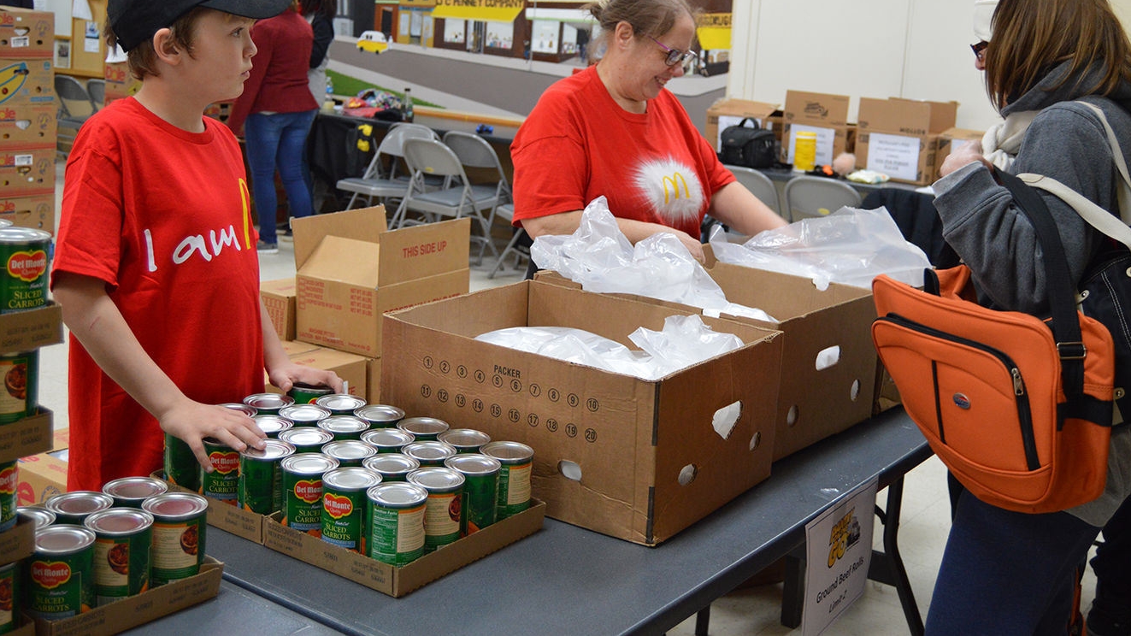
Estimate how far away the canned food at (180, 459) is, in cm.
129.9
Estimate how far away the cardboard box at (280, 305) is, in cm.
245.7
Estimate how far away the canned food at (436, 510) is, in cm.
115.9
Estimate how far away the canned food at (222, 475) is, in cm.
126.9
